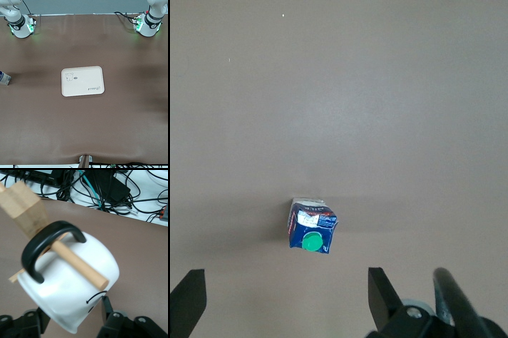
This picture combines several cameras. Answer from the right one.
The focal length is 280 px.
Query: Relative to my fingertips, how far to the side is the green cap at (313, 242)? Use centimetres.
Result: Around 2.6 centimetres to the right.
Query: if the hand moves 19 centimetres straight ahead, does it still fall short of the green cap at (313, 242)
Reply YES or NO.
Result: YES
